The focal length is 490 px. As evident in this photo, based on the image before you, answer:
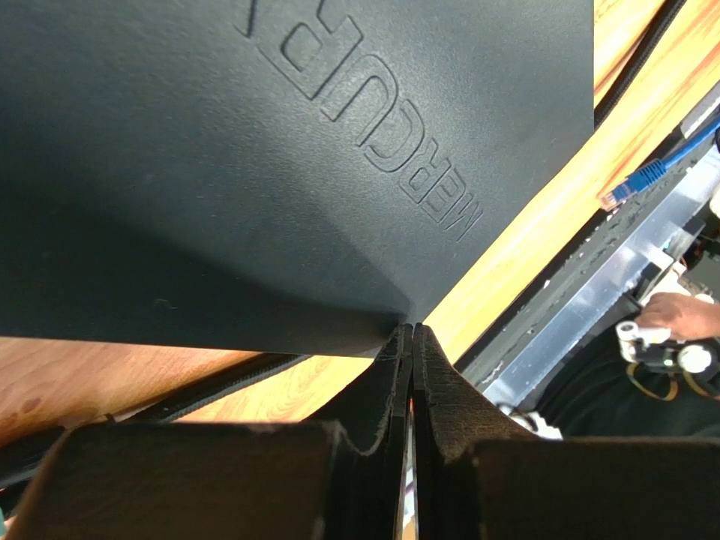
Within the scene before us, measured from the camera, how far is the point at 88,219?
5.8 centimetres

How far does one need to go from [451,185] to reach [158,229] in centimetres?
6.1

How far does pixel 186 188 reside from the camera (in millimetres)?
63

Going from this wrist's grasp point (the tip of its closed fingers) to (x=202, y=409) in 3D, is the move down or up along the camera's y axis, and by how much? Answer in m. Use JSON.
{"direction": "down", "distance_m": 0.023}

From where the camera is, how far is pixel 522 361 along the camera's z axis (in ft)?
1.698

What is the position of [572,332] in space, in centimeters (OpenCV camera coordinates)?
(30.6, 9.0, 66.9)

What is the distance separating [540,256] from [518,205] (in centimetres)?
17.8

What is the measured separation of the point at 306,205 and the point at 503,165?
58 millimetres

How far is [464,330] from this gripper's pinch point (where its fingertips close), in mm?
161

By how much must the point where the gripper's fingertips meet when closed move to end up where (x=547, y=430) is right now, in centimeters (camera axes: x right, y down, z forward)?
(31.8, 26.4, 67.9)

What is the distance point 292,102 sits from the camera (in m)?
0.064

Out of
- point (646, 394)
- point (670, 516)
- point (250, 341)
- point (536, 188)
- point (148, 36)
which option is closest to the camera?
point (670, 516)

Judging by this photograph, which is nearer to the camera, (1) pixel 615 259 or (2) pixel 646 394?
(1) pixel 615 259

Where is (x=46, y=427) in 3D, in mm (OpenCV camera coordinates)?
(-70, 35, 116)

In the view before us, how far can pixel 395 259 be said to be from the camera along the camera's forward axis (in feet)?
0.361

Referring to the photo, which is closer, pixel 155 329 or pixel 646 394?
pixel 155 329

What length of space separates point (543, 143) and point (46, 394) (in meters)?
0.129

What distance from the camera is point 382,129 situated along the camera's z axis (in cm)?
7.7

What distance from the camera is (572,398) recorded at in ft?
2.837

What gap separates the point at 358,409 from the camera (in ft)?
0.273

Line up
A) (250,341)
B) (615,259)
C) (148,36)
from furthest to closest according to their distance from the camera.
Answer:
1. (615,259)
2. (250,341)
3. (148,36)

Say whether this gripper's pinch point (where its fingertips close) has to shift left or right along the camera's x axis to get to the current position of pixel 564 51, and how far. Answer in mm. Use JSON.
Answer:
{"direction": "right", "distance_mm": 28}

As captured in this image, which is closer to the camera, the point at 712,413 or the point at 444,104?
the point at 444,104

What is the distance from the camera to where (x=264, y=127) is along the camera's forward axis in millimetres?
64

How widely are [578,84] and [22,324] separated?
11.9 centimetres

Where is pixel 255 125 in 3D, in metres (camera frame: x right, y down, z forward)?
(-0.013, -0.018, 0.063)

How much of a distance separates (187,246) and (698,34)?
27.6cm
